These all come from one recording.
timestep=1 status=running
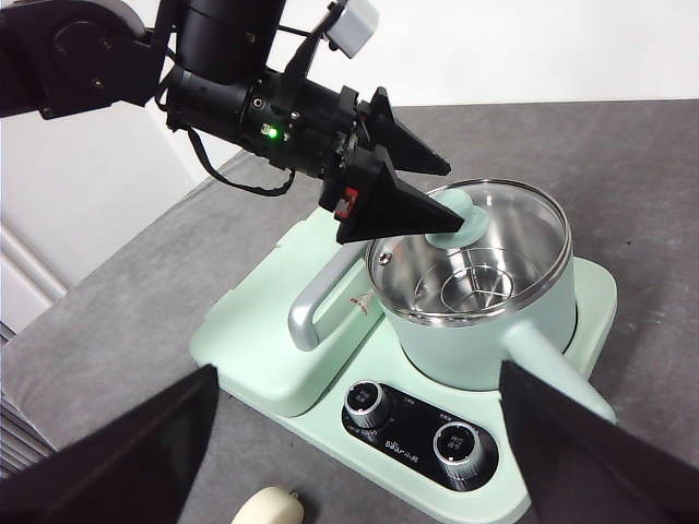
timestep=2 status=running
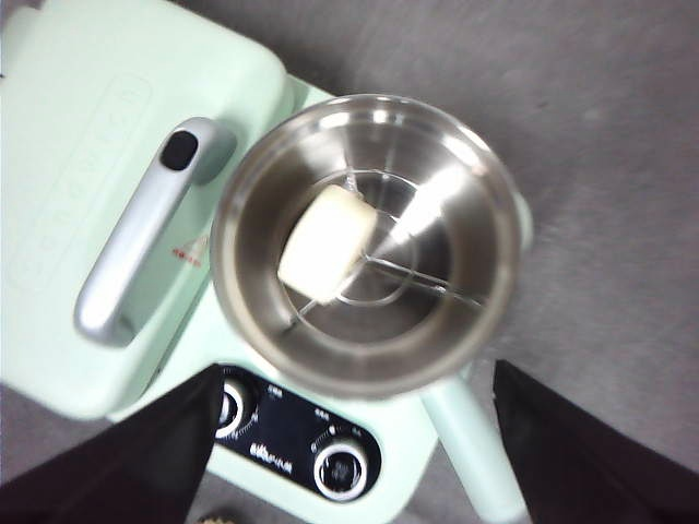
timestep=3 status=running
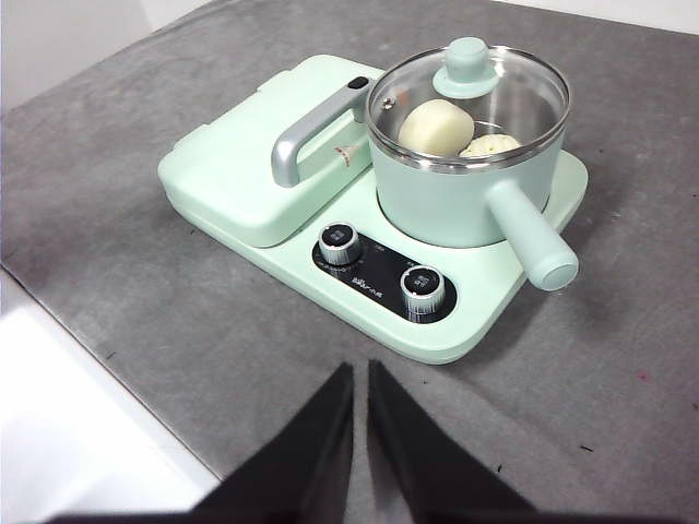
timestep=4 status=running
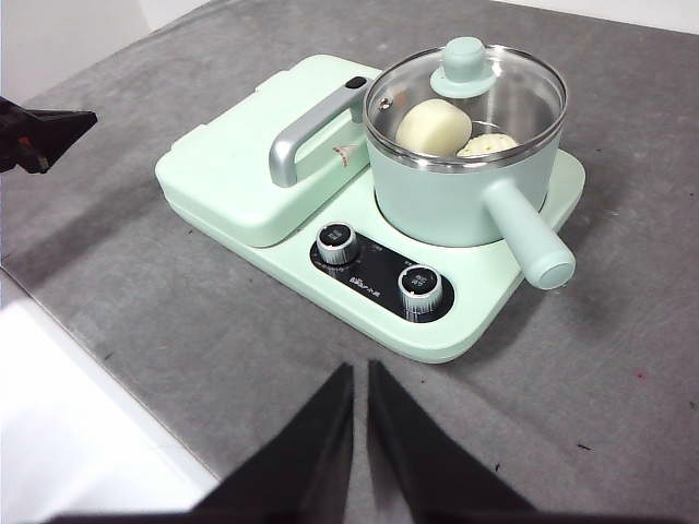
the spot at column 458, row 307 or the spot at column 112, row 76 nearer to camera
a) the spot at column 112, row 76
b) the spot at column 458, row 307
b) the spot at column 458, row 307
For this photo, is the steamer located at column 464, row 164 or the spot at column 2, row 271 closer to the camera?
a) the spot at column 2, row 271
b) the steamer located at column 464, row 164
b) the steamer located at column 464, row 164
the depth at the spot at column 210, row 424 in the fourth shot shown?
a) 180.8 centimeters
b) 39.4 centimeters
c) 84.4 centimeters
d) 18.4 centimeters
b) 39.4 centimeters
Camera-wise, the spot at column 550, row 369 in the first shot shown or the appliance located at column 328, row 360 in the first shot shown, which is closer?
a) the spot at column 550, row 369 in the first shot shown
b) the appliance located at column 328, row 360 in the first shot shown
a) the spot at column 550, row 369 in the first shot shown
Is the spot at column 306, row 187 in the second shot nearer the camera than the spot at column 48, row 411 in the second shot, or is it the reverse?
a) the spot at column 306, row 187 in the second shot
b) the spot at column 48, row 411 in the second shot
a) the spot at column 306, row 187 in the second shot
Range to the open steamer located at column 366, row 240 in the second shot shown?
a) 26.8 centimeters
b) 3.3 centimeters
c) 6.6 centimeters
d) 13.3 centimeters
a) 26.8 centimeters
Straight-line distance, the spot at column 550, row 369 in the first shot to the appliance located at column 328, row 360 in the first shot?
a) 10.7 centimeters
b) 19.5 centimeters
b) 19.5 centimeters
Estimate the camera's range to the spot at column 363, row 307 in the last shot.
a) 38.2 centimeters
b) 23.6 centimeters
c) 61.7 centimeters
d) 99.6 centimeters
a) 38.2 centimeters
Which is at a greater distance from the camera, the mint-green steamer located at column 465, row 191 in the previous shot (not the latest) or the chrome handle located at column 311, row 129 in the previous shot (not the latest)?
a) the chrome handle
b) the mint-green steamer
a) the chrome handle
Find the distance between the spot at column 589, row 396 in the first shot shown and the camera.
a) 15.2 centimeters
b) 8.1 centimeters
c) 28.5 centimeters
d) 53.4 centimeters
c) 28.5 centimeters
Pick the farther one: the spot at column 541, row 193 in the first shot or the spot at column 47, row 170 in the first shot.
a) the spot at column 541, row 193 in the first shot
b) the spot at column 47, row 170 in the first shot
b) the spot at column 47, row 170 in the first shot
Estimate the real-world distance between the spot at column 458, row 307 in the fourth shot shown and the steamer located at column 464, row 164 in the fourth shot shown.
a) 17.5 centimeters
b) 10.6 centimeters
b) 10.6 centimeters
